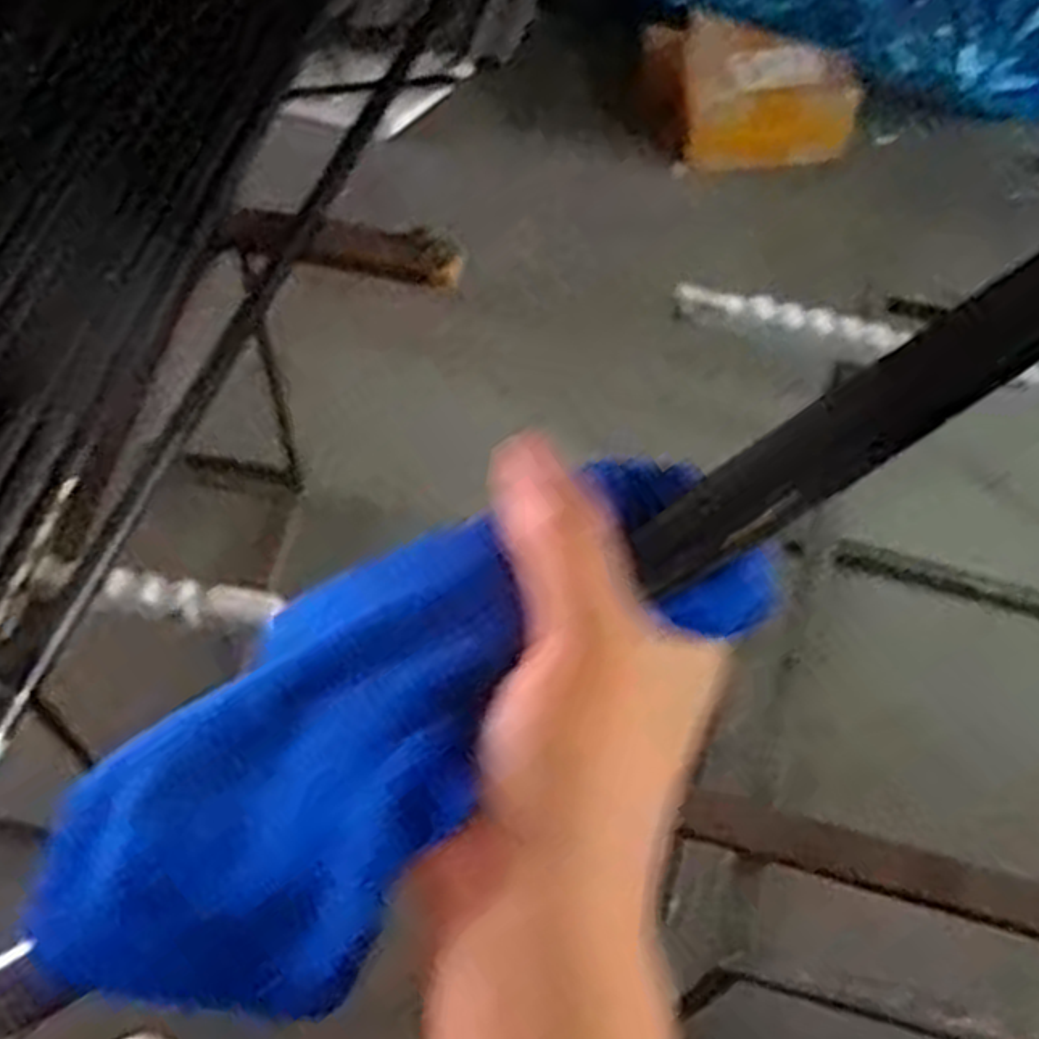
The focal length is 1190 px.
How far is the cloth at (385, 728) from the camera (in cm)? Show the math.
Opposite edges: (30, 956), (774, 562)
Physical size ≈ 21.3 cm
Apparent size = sqrt((774 - 30)^2 + (956 - 562)^2) = 842 px
Depth = focal length * physical size / apparent size = 1190 * 21.3 / 842 = 30.1 cm
